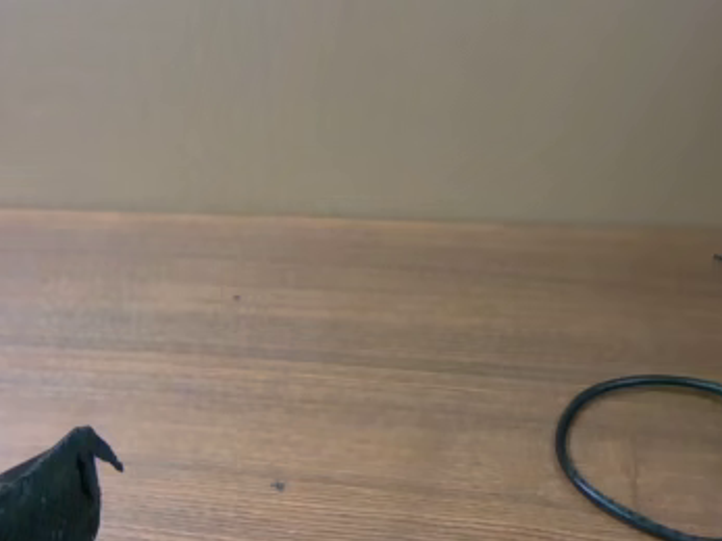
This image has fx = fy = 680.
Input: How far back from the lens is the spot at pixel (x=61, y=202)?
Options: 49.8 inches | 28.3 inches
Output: 28.3 inches
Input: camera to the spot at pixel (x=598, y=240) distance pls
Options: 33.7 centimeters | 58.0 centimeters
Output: 58.0 centimeters
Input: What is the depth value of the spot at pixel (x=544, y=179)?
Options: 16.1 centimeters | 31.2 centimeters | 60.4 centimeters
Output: 60.4 centimeters
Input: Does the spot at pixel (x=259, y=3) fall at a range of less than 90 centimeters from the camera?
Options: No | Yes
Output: Yes
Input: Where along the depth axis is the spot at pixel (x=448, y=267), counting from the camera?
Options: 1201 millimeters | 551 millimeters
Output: 551 millimeters
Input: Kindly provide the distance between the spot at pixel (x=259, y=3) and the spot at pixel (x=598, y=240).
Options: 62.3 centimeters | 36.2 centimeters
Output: 36.2 centimeters
